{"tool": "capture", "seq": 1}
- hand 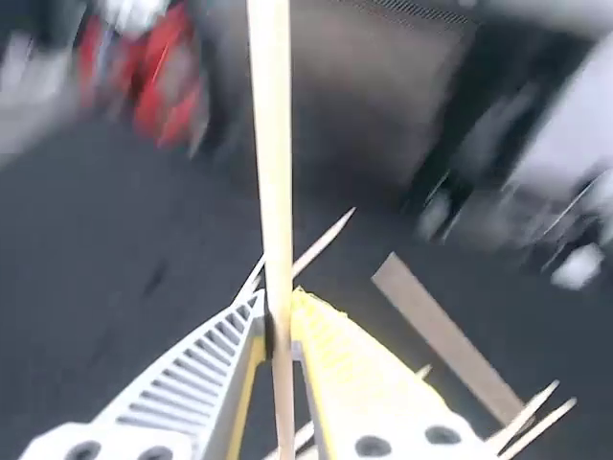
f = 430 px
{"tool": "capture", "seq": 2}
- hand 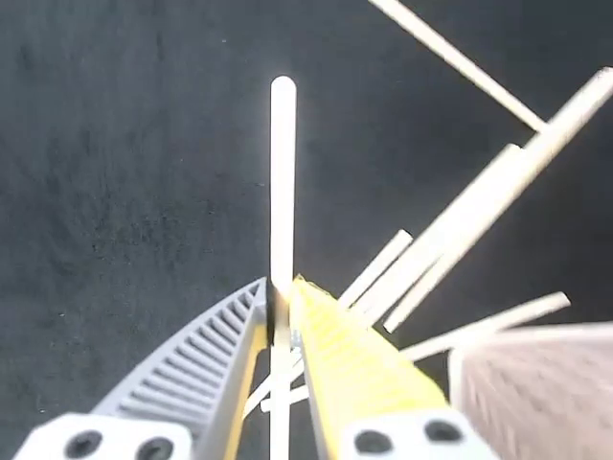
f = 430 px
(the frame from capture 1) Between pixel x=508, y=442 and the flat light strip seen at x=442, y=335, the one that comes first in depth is pixel x=508, y=442.
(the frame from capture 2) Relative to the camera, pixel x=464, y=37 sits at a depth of 24.0 centimeters.
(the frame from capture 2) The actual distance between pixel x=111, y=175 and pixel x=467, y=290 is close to 21.7 centimeters.
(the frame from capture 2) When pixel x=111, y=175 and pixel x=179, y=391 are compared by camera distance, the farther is pixel x=111, y=175.
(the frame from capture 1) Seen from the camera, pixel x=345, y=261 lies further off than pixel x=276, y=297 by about 36.3 centimeters.
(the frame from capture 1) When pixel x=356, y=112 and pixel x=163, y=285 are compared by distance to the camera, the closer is pixel x=163, y=285.
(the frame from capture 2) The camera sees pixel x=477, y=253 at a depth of 25.2 centimeters.
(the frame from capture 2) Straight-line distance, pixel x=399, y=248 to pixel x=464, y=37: 12.1 centimeters.
